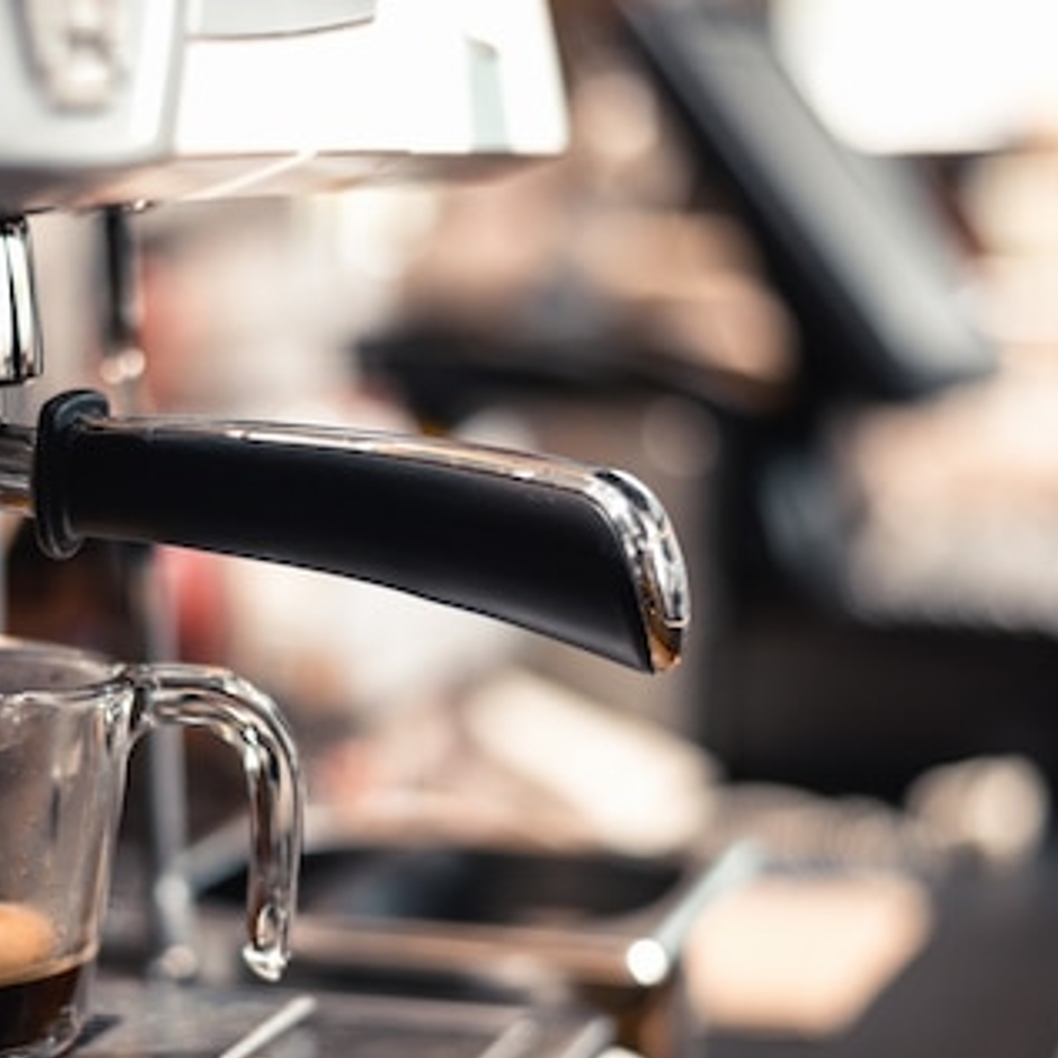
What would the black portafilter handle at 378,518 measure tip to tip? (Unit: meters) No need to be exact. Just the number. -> 0.12
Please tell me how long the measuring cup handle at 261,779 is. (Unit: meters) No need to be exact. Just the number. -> 0.06
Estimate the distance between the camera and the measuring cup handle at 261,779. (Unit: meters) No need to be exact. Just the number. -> 0.81
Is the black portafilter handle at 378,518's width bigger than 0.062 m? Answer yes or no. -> No.
